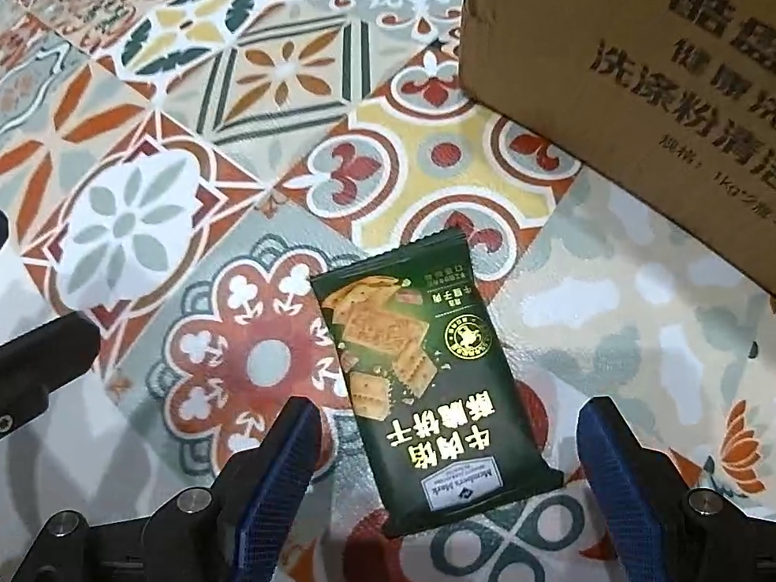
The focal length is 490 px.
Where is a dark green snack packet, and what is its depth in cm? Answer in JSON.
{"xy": [443, 425], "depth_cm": 12.8}
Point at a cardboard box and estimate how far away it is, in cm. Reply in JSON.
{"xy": [737, 16], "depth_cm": 9.3}
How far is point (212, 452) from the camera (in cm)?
13.2
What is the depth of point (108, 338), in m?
0.145
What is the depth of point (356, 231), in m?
0.167
